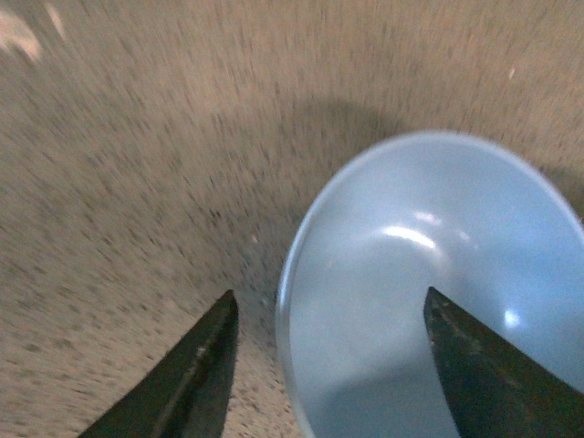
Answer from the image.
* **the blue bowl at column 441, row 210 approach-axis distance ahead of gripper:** 0.084 meters
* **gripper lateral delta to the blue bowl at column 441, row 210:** right 0.066 meters
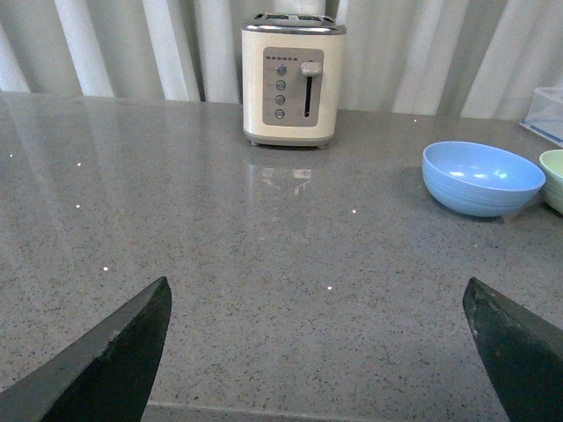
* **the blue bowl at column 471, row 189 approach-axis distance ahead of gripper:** 0.257 meters
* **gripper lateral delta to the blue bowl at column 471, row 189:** right 0.194 meters
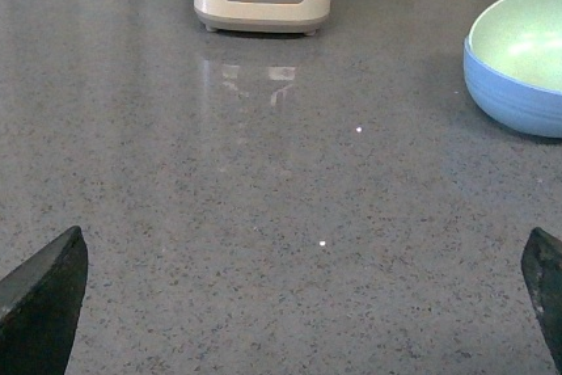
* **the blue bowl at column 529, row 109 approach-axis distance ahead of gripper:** 0.263 meters
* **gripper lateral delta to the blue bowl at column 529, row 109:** right 0.196 meters
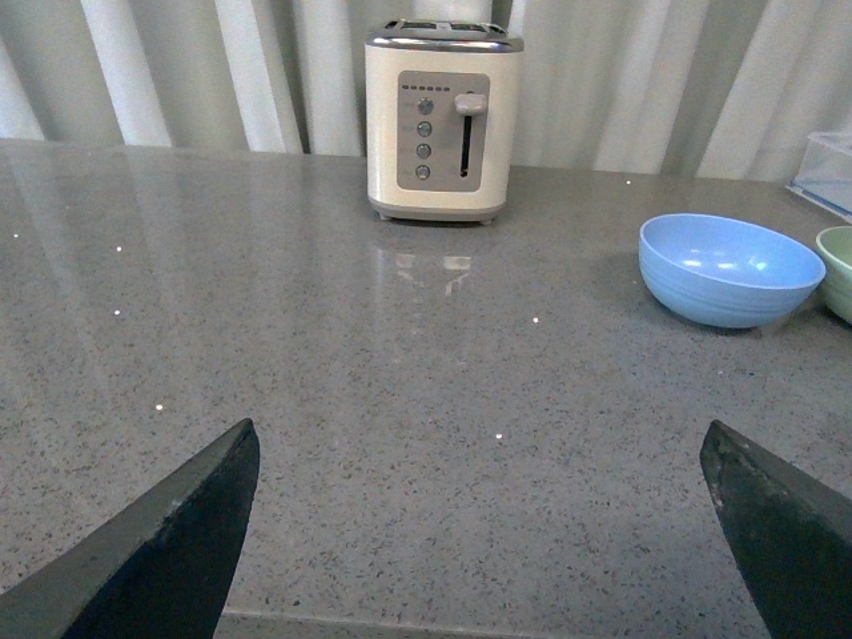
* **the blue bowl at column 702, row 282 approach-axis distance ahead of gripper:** 0.261 meters
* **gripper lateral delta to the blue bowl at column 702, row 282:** right 0.187 meters
